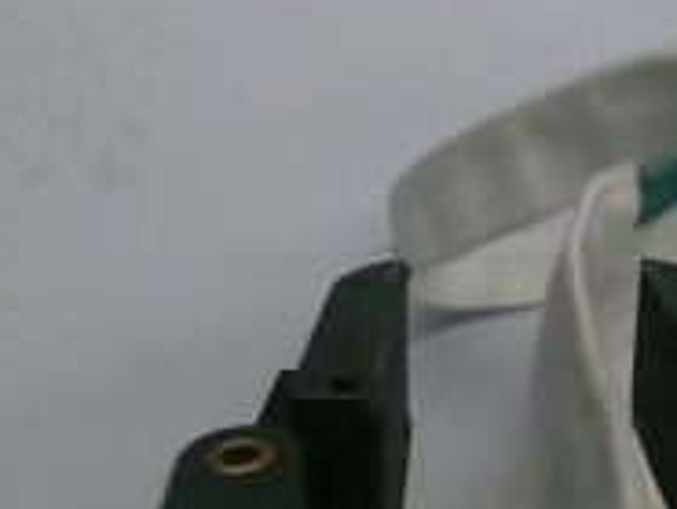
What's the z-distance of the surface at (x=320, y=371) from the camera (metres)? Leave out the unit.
0.080

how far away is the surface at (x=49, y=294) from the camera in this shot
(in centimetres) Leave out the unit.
22.7

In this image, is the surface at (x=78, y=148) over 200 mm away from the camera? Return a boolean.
true

